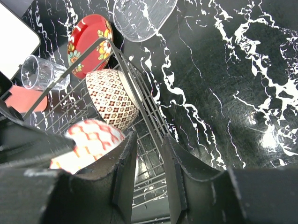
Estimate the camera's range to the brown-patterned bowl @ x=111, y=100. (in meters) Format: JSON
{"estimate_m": 0.263}
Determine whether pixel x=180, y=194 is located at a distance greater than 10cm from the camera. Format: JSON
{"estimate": false}
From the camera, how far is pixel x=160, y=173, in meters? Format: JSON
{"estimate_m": 0.338}
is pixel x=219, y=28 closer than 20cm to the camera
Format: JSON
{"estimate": false}
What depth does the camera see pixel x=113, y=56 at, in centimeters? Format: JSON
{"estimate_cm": 42.3}
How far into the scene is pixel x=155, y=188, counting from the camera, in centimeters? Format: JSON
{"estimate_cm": 35.4}
